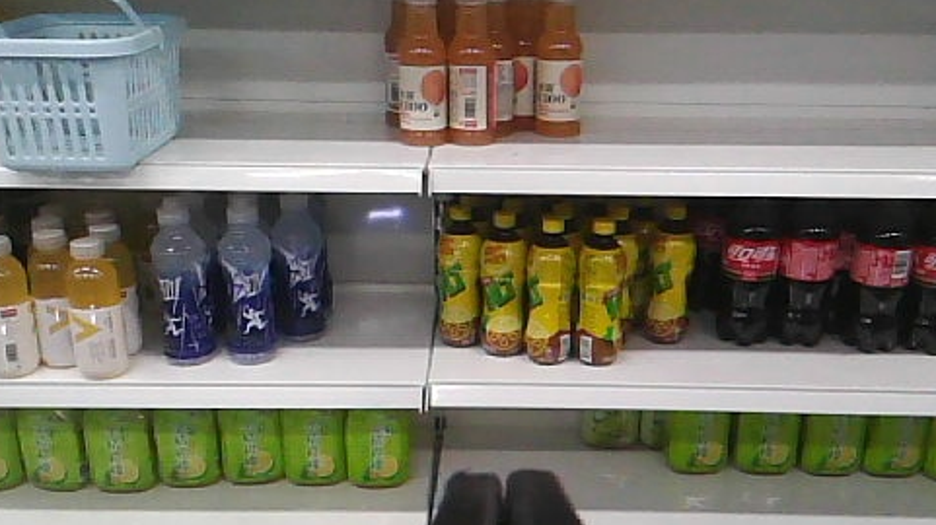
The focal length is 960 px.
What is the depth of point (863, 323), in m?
1.380
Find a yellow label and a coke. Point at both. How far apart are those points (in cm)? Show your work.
Yellow label: at (604, 269), depth ≈ 128.5 cm
Coke: at (750, 249), depth ≈ 135.3 cm
Offset in the image plane ≈ 21.4 cm
Depth offset = 135.3 − 128.5 = 6.8 cm
Straight-line distance = √(offset in the image plane² + depth offset²) = √(21.4² + 6.8²) = 22.5 cm
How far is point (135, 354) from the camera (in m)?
1.344
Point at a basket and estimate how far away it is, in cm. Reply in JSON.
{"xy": [80, 94], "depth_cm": 107.6}
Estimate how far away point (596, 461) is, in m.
1.573
